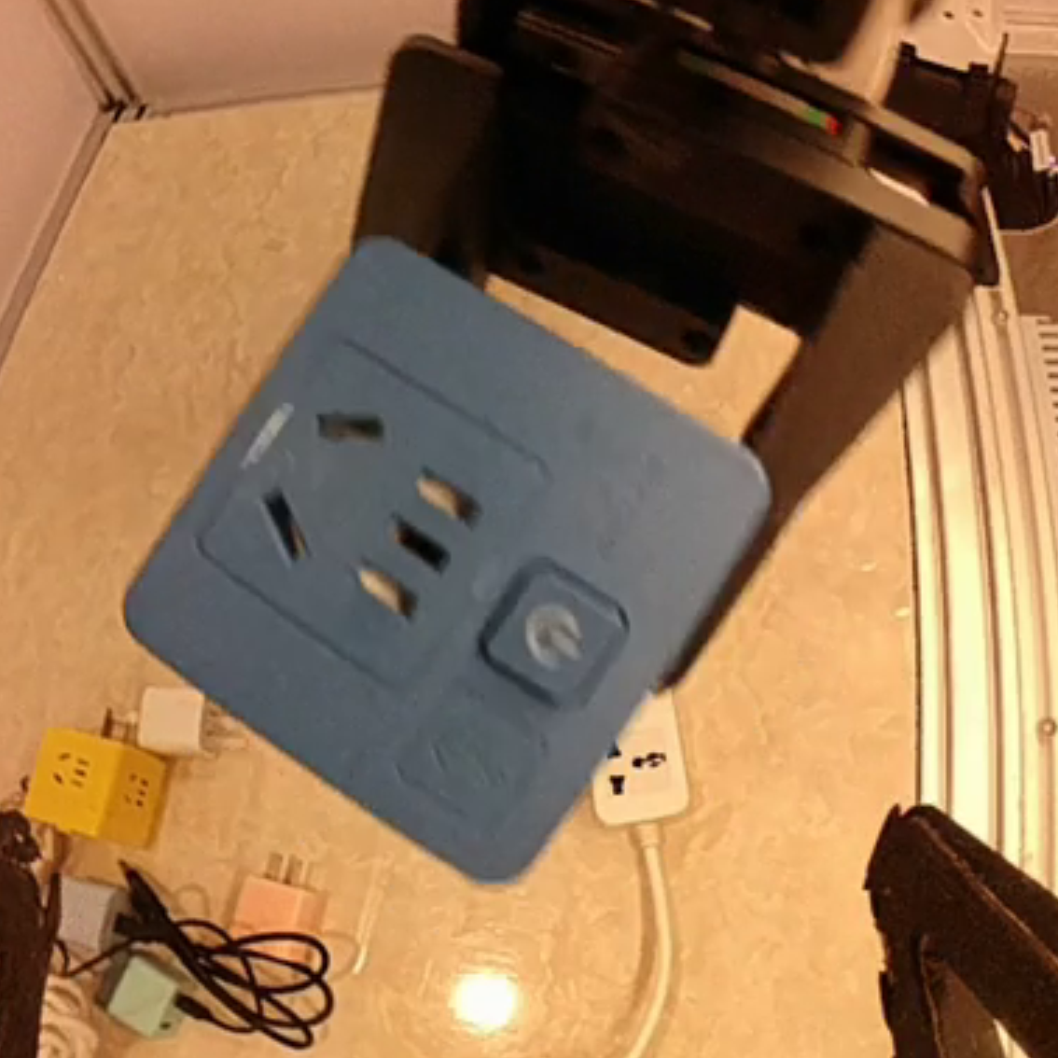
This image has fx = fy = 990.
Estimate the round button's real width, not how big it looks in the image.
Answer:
Roughly 1.4 centimeters.
